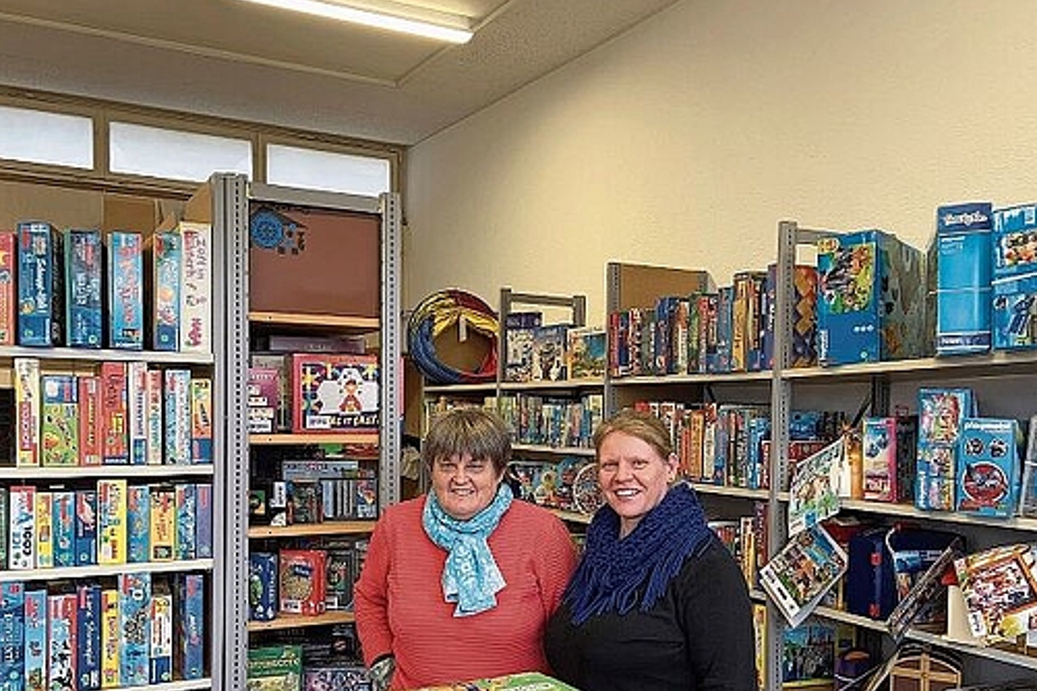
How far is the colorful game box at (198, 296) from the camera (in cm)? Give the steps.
Opposite edges: (196, 223), (196, 353)
Real size ≈ 35.3 cm
Size in pixels = 353 − 223 = 130 px
Focal length ≈ 1020 px
Depth = focal length × real size ÷ size in pixels = 1020 × 35.3 ÷ 130 = 277.0 cm
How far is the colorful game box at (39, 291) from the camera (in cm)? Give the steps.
Opposite edges: (39, 221), (40, 347)
Real size ≈ 32.0 cm
Size in pixels = √((40 − 39)² + (347 − 221)²) = 126 px
Depth = focal length × real size ÷ size in pixels = 1020 × 32.0 ÷ 126 = 259.0 cm
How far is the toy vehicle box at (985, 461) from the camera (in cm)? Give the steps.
Opposite edges: (991, 417), (988, 517)
Real size ≈ 24.5 cm
Size in pixels = √((991 − 988)² + (517 − 417)²) = 100 px
Depth = focal length × real size ÷ size in pixels = 1020 × 24.5 ÷ 100 = 249.9 cm
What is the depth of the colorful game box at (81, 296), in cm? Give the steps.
Opposite edges: (83, 230), (83, 348)
Real size ≈ 30.9 cm
Size in pixels = 348 − 230 = 118 px
Depth = focal length × real size ÷ size in pixels = 1020 × 30.9 ÷ 118 = 267.1 cm
